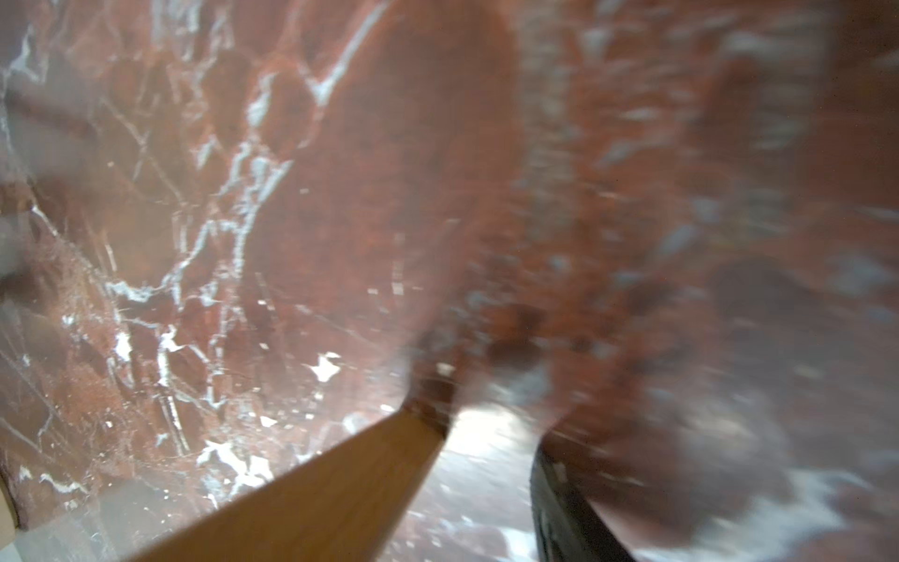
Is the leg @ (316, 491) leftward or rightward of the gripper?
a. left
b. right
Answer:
a
